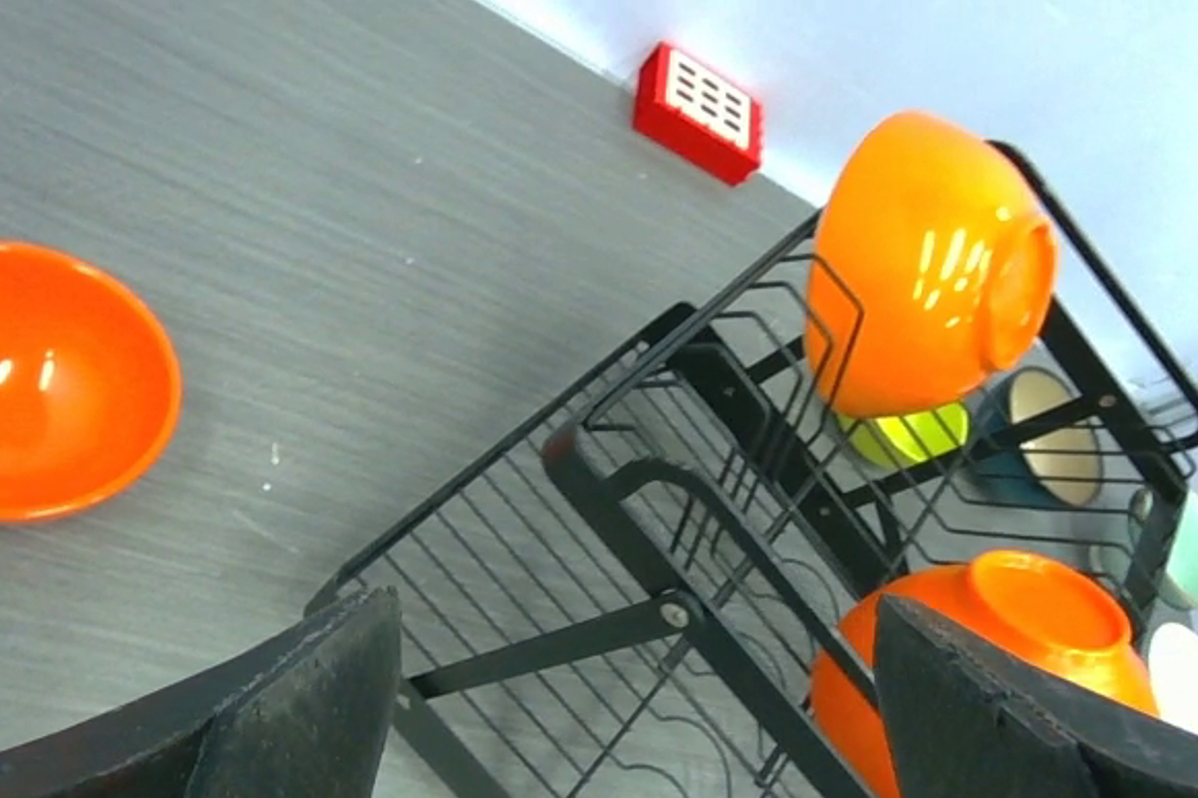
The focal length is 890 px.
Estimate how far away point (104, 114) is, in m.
0.433
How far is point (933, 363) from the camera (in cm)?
30.9
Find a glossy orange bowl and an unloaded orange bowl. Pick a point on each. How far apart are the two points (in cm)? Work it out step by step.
Glossy orange bowl: at (930, 281), depth ≈ 29.5 cm
Unloaded orange bowl: at (1017, 596), depth ≈ 26.1 cm
Difference across the image ≈ 10.2 cm
Depth difference = 29.5 - 26.1 = 3.4 cm
Straight-line distance = √(difference across the image² + depth difference²) = √(10.2² + 3.4²) = 10.8 cm
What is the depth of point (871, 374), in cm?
31.4
